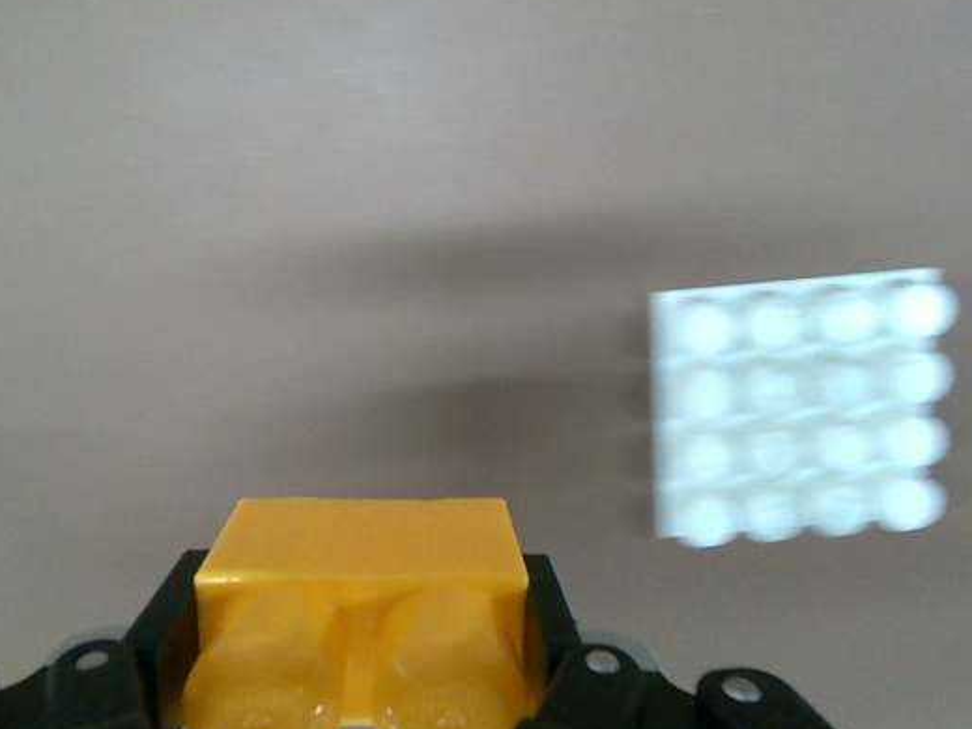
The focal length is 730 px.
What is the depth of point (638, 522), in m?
0.365
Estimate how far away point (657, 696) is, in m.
0.110
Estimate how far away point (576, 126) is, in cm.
32.4
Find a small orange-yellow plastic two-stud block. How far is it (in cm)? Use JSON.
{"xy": [352, 610], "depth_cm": 13.2}
